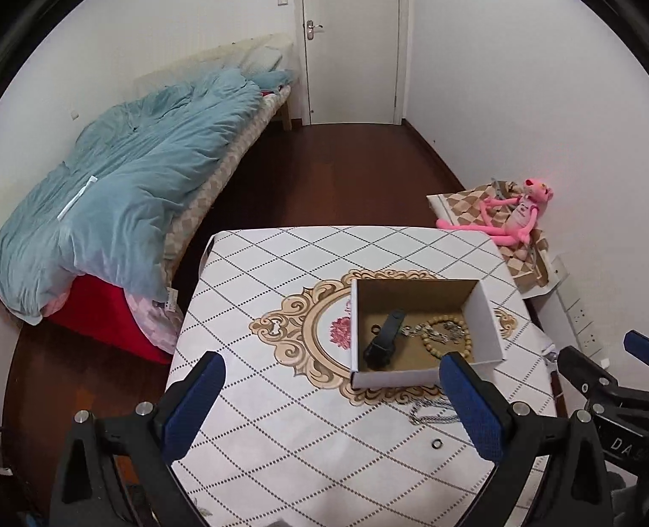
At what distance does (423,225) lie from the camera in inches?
47.70

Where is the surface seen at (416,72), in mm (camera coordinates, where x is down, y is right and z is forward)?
(-1603, 743, 1643)

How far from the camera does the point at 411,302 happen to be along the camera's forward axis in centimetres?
35.1

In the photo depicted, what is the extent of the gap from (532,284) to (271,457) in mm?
882

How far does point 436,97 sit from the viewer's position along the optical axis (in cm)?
141.9

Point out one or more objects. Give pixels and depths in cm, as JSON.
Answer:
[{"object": "blue quilt", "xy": [130, 193], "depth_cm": 39.3}, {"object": "shut door", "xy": [350, 57], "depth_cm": 172.8}]

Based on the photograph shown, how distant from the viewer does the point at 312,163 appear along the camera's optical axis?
5.464 ft

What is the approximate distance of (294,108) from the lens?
2113mm

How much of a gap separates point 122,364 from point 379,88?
266.2 centimetres

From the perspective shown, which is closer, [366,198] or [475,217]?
[475,217]

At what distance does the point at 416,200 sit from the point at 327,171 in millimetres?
586

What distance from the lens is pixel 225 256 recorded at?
46.3cm

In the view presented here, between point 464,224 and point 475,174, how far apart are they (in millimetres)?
536

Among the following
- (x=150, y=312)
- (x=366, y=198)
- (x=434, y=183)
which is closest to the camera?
(x=150, y=312)

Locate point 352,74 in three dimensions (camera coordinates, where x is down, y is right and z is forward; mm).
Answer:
(-1685, 230, 1855)

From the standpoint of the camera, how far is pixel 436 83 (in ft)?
4.467

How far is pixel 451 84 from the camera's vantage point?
1166 mm

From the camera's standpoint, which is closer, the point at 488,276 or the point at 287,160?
the point at 488,276
